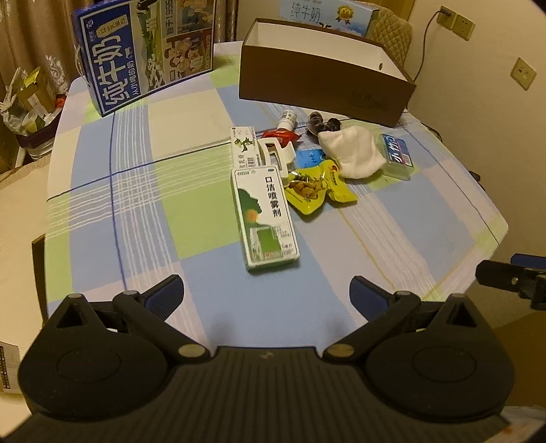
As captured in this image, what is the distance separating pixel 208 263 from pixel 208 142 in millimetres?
202

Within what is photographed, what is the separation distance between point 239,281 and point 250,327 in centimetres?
5.3

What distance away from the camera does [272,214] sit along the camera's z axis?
10.80 inches

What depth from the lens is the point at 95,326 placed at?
62 mm

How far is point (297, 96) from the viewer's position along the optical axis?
0.447 m

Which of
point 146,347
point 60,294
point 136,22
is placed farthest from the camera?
point 136,22

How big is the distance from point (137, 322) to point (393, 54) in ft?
3.875

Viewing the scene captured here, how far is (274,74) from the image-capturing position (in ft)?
1.333

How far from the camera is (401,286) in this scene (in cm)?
28.5

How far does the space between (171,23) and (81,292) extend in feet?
1.525

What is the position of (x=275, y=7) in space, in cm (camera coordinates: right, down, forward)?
(3.4, -90.8, 81.3)

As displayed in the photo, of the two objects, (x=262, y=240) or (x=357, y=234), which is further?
(x=357, y=234)

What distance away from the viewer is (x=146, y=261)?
0.882 ft

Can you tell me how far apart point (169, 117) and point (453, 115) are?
3.358 ft

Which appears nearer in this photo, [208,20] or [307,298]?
[307,298]

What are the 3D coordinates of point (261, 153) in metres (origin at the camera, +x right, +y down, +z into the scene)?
(-0.008, -0.094, 0.357)

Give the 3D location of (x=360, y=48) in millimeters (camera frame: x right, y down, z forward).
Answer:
(243, -449, 528)

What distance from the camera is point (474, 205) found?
1.276 feet

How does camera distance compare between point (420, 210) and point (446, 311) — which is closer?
point (446, 311)

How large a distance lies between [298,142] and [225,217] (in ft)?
0.623

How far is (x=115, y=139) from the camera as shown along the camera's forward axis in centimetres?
36.7

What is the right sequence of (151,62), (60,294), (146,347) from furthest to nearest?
(151,62), (60,294), (146,347)

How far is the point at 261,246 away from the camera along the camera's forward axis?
0.856 feet
